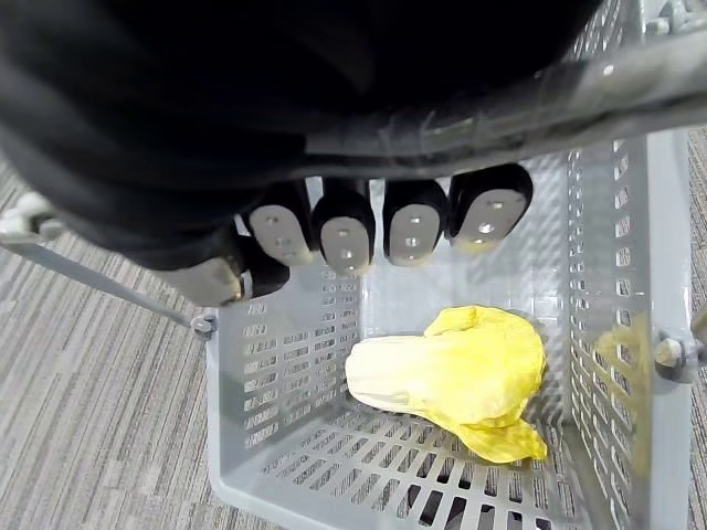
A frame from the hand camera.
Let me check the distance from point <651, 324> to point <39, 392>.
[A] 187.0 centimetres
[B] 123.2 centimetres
B
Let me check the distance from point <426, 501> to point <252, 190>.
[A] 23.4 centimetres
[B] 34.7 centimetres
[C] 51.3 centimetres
A
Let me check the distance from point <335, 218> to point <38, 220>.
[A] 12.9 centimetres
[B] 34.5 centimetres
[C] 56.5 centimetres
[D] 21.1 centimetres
A
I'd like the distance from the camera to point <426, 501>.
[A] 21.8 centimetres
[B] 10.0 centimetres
A
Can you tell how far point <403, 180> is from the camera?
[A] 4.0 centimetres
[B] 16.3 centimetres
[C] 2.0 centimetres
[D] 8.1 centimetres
D
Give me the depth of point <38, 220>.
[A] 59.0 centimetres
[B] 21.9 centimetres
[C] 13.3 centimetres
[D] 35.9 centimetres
C
